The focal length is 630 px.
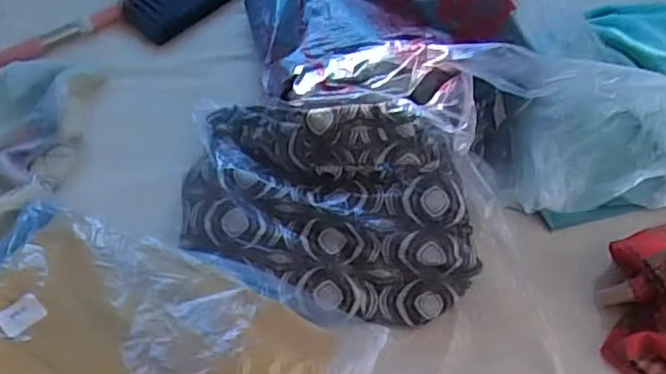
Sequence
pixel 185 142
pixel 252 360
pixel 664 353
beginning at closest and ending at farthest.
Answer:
pixel 252 360 < pixel 664 353 < pixel 185 142

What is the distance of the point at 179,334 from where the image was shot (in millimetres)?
518

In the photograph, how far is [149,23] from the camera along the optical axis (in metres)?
0.84

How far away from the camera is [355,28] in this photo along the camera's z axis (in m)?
0.72

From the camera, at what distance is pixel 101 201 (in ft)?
2.19

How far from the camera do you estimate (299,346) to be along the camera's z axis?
53.9 cm

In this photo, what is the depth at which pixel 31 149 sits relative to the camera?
67.1 cm

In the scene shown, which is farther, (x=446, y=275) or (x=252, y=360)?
(x=446, y=275)

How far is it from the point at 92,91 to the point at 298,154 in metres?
0.28

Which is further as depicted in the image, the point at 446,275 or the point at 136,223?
the point at 136,223

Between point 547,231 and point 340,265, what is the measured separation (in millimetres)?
229

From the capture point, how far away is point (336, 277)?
0.59 metres

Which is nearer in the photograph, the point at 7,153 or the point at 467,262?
the point at 467,262

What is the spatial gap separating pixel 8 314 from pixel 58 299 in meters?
0.04

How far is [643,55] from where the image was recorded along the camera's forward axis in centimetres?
65.3

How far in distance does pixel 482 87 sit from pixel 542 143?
0.08 meters

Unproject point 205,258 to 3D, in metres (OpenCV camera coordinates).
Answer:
(-0.119, 0.067, 0.584)

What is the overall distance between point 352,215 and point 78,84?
37.8 centimetres

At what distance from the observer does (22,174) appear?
2.125 feet

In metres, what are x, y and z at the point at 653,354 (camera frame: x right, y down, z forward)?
(0.299, 0.156, 0.582)

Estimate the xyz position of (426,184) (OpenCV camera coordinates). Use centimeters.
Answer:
(9.0, -0.3, 59.7)

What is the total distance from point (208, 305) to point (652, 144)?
42.0cm

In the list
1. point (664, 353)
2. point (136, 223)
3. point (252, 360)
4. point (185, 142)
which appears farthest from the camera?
point (185, 142)
